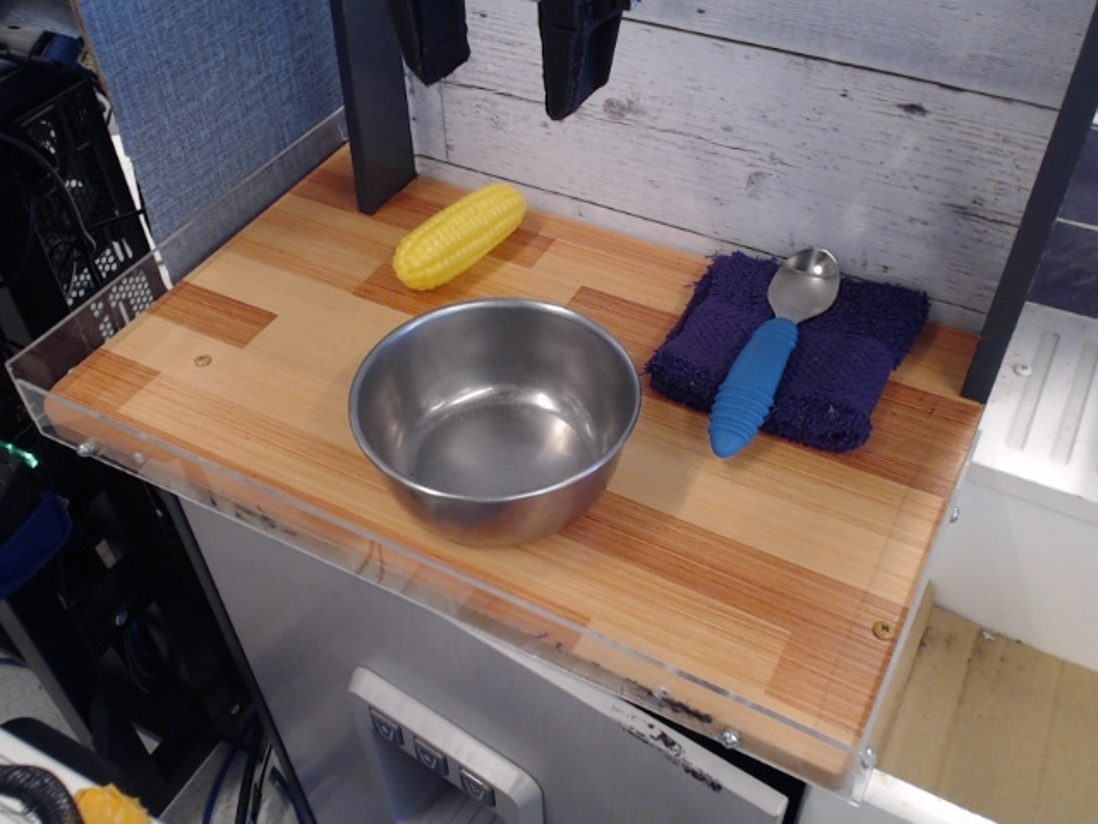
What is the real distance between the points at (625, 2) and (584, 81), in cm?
3.7
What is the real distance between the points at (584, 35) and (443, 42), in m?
0.072
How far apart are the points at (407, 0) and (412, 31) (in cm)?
1.1
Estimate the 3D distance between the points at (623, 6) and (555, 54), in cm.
2.6
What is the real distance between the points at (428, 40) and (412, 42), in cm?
0.6
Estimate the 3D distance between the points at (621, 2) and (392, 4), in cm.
8.6
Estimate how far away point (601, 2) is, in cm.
31.6
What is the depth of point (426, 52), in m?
0.364
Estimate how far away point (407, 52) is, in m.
0.364
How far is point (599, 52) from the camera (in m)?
0.346
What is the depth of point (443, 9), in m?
0.364
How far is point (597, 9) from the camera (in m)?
0.318
